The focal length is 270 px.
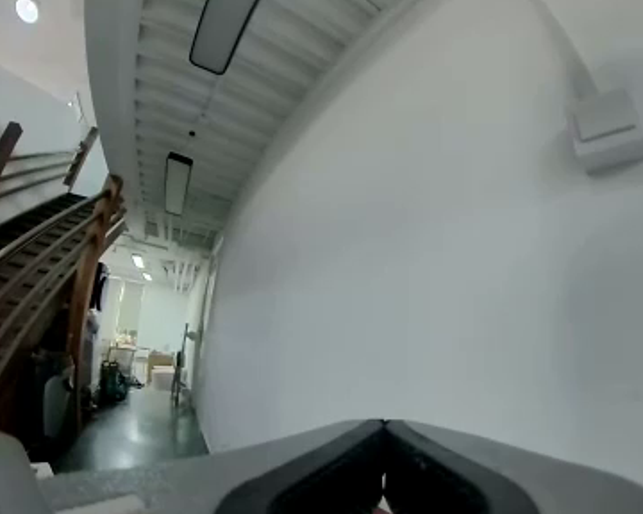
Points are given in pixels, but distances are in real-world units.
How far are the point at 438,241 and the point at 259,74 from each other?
170.9cm

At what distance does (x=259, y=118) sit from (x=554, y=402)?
7.336ft

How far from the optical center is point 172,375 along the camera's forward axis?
3940mm

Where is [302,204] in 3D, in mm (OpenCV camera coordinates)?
(-74, -201, 1057)

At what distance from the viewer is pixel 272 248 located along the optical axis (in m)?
1.274

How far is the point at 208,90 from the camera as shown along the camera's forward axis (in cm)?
173.7

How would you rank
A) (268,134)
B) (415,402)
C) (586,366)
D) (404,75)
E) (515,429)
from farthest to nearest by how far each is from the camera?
(268,134), (404,75), (415,402), (515,429), (586,366)

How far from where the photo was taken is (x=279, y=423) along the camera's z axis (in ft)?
2.678

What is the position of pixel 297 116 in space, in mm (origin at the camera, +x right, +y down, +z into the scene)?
(-172, -860, 1628)

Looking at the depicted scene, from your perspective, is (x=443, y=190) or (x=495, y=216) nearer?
(x=495, y=216)

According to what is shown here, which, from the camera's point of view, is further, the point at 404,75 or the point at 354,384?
the point at 404,75

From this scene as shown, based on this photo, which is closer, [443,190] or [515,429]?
[515,429]

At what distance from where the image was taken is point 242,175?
2730mm

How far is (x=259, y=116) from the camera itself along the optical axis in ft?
6.369

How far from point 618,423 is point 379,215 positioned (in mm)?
551

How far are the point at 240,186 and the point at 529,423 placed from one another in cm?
307.8

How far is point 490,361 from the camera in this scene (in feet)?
0.939

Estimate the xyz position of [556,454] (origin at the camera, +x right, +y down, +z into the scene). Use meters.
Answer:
(0.246, 0.217, 0.176)

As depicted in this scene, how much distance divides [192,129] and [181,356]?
123.95 inches

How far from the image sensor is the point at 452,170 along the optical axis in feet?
1.411

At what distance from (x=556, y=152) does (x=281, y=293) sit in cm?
93.6

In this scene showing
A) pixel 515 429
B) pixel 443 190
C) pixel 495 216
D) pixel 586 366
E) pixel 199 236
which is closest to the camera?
pixel 586 366

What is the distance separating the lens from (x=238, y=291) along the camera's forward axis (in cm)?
174.3
